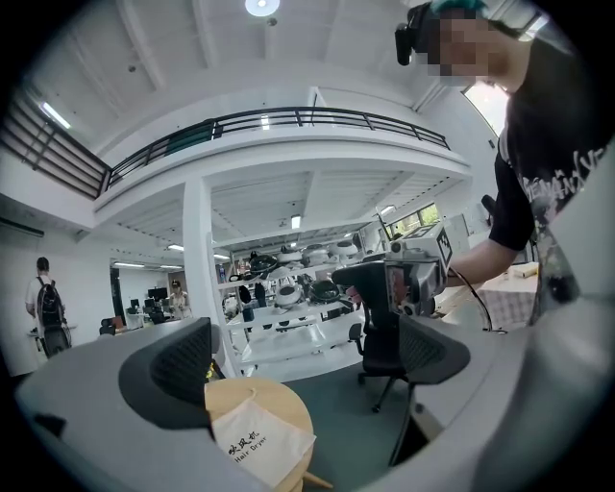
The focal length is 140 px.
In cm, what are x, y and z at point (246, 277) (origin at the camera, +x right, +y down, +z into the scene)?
(-61.1, 27.9, 131.8)

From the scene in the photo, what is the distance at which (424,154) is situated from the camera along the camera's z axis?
6.014 feet

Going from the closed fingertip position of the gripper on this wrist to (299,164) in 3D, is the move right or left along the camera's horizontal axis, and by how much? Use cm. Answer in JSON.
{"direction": "left", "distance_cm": 13.4}

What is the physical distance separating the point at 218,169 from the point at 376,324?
222.6 centimetres

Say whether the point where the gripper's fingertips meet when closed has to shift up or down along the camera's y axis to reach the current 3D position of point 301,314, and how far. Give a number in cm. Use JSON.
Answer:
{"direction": "down", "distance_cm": 61.9}

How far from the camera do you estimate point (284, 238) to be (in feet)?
6.218

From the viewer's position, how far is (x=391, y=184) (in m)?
2.780

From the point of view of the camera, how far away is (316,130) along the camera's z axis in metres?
1.462

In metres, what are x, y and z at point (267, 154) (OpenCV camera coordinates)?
(-0.479, -1.064, 1.439)

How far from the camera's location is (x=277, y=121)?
5.785 feet

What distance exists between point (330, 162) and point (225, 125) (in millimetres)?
1749

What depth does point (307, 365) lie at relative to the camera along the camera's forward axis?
5.102ft

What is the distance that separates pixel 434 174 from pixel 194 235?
3827mm

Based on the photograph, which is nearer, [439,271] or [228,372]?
[439,271]

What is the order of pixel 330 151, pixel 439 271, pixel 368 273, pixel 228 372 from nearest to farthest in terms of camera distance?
1. pixel 439 271
2. pixel 368 273
3. pixel 228 372
4. pixel 330 151

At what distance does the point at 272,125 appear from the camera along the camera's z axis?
5.620 feet

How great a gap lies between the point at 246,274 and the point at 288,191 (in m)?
1.746

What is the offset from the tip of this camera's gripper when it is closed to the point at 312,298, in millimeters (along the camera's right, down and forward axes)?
(24, 528, 1520)

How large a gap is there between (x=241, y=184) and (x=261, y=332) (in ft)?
7.552

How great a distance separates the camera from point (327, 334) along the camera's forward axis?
1572 mm

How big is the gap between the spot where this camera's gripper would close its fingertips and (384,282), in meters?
0.181

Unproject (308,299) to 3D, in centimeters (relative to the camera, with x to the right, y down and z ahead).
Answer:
(-1.3, 61.4, 168.8)

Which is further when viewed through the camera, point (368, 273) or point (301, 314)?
point (301, 314)

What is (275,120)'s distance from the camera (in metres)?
1.759

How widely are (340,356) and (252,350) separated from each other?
1129 millimetres

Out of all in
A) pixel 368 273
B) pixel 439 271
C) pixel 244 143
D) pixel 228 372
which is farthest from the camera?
pixel 244 143

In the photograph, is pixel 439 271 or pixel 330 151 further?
pixel 330 151
